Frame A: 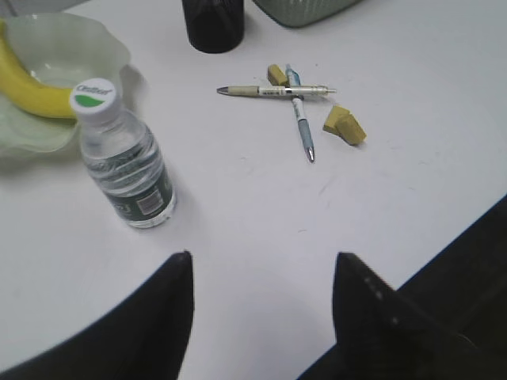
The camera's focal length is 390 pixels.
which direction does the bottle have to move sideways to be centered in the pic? right
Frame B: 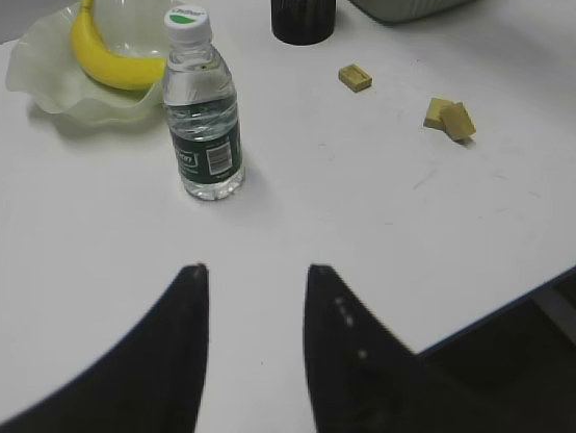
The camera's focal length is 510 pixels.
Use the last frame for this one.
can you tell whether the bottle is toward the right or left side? left
